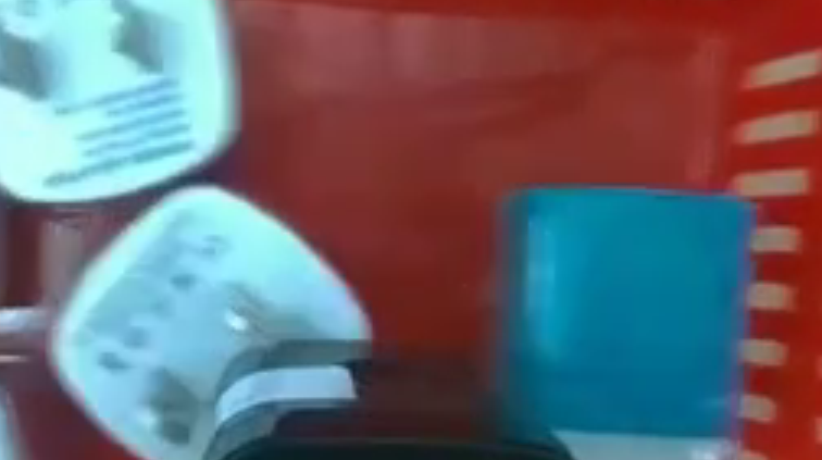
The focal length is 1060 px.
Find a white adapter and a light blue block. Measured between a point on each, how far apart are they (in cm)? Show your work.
White adapter: at (83, 8), depth ≈ 11.2 cm
Light blue block: at (627, 256), depth ≈ 11.9 cm
Gap across the image ≈ 6.5 cm
Depth gap = 11.9 - 11.2 = 0.7 cm
Distance = √(gap across the image² + depth gap²) = √(6.5² + 0.7²) = 6.5 cm
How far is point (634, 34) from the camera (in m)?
0.143
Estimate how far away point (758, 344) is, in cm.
13.2
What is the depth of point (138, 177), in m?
0.115
